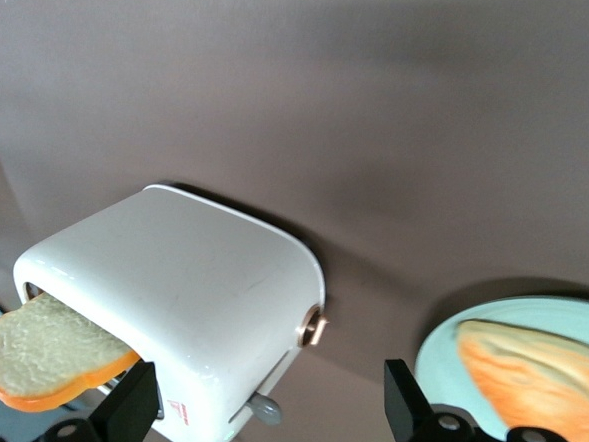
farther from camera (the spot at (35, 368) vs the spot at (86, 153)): spot at (86, 153)
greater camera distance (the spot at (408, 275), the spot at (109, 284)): spot at (408, 275)
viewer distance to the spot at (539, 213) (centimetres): 24.5
